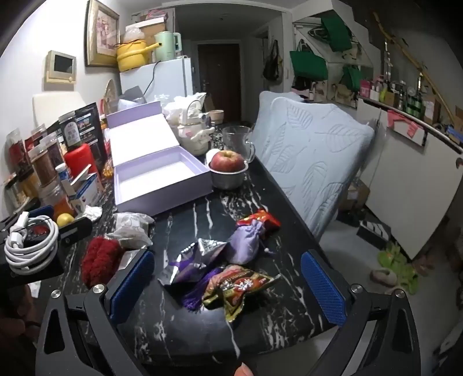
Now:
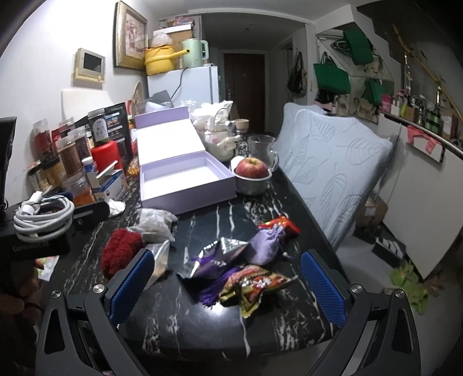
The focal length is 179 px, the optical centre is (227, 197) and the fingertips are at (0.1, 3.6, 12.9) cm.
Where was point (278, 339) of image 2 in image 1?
[267, 338]
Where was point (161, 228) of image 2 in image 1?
[138, 233]
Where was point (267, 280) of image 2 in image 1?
[248, 282]
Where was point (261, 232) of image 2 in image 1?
[240, 229]
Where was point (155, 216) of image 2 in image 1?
[130, 220]
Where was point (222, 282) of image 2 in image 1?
[204, 285]
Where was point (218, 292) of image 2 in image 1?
[200, 296]
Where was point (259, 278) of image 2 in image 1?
[240, 281]
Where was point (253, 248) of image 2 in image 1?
[232, 248]
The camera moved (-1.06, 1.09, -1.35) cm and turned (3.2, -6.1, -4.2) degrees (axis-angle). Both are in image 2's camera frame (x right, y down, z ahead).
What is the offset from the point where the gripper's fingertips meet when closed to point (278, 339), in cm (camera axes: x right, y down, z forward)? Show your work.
Same point in image 1: (267, 338)
Lens distortion: large, but it mostly cancels out here
Without the rotation = (267, 338) rotated by (-3.2, 6.1, 4.2) degrees = (278, 363)
Parallax in y = 363 - 339 = 24 px
Pixels from centre = 363 - 197 = 166 px
Depth = (focal length * move down - pixels from centre * move ahead) / parallax = (179 * 1.09 - 166 * (-1.35)) / 24 = (195.11 - (-224.1)) / 24 = 419.21 / 24 = 17.5 cm
Right of the camera ≈ 6.8 cm
Down from the camera ≈ 18.9 cm
Offset = (right, down, depth) - fingertips = (6.8, 18.9, 17.5) - (0.1, 3.6, 12.9) = (6.7, 15.3, 4.6) cm
Between the fingers? no
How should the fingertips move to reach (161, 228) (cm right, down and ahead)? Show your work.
Same point in image 1: (138, 233)
Lens distortion: too large to triangulate
Depth ≈ 30.0 cm
Right of the camera ≈ -11.8 cm
Down from the camera ≈ 5.6 cm
Offset = (right, down, depth) - fingertips = (-11.8, 5.6, 30.0) - (0.1, 3.6, 12.9) = (-11.9, 2.0, 17.1) cm
Between the fingers? no
